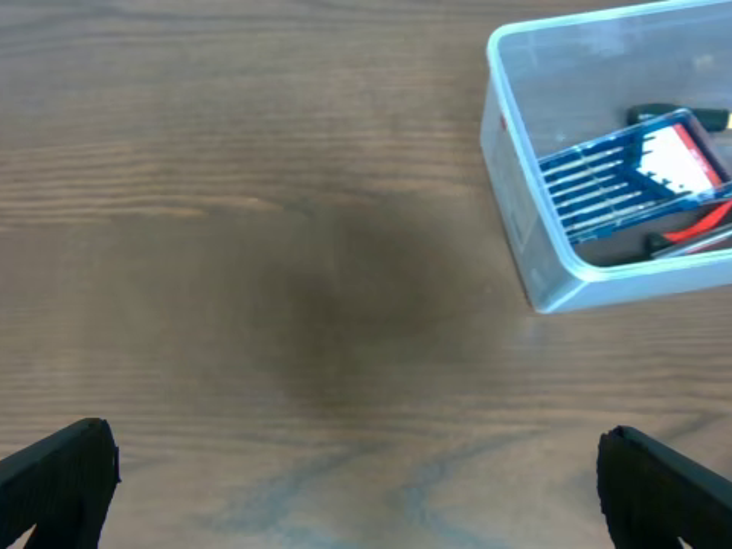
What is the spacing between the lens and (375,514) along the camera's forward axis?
0.301m

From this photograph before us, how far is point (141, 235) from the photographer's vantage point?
38.0 centimetres

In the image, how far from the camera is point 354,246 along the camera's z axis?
0.374 meters

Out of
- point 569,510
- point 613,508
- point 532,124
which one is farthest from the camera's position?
point 532,124

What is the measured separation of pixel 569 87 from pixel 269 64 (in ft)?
0.846

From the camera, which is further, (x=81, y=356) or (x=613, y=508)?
(x=81, y=356)

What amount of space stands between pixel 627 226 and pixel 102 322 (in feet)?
1.257

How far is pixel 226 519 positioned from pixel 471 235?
0.256 meters

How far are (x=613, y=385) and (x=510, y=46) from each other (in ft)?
0.770

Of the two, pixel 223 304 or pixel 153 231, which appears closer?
pixel 223 304

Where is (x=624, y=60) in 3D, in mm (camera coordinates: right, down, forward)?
(192, -159, 368)

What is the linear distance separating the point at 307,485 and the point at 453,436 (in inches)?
3.84

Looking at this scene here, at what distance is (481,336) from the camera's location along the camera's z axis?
13.57 inches

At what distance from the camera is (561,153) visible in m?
0.372

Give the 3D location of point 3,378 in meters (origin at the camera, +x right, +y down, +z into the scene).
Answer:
(-0.252, 0.073, 0.337)

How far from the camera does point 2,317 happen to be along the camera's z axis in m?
0.355

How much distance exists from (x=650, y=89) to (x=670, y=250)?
0.477 feet

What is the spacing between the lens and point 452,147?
40.8cm

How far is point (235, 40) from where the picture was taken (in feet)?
1.509

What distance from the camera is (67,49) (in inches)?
18.08

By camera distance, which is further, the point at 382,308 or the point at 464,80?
the point at 464,80

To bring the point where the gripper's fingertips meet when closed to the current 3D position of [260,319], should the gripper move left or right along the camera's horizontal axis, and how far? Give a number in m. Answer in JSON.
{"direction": "left", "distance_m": 0.073}

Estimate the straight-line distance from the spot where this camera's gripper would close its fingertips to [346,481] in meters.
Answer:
0.234

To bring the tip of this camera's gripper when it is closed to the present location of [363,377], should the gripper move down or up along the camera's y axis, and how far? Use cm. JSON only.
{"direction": "down", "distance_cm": 3.6}

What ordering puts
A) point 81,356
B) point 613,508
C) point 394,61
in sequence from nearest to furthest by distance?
point 613,508, point 81,356, point 394,61

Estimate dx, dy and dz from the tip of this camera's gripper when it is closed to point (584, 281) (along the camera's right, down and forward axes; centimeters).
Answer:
(11.5, -3.0, 16.1)

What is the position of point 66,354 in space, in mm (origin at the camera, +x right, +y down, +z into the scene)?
(-211, 56, 343)
